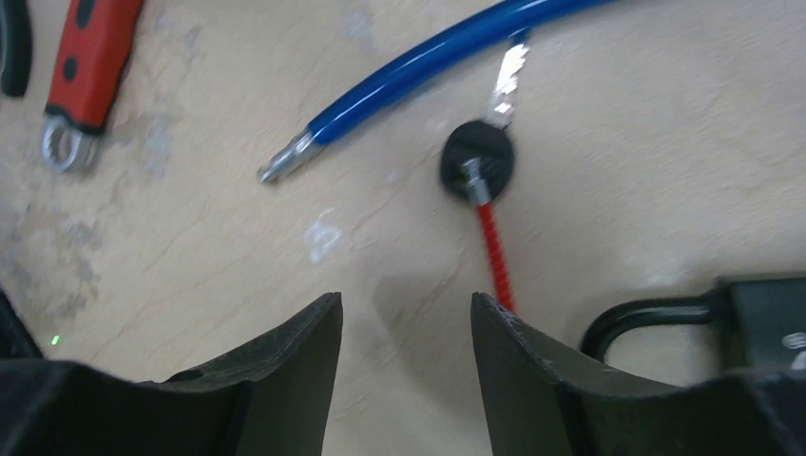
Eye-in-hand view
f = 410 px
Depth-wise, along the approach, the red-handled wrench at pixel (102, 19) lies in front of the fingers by 0.134m.
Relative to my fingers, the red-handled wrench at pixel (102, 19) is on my left.
